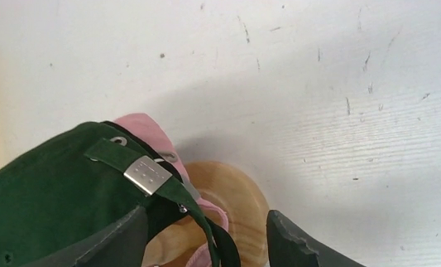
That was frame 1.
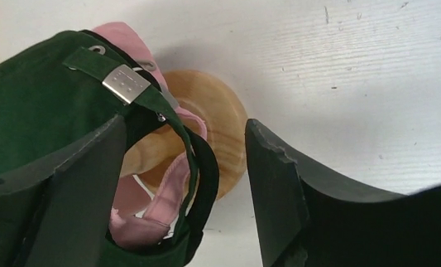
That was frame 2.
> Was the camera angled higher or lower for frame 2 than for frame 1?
lower
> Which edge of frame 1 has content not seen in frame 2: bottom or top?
top
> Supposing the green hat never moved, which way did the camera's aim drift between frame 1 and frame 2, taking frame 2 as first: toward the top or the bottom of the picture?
the top
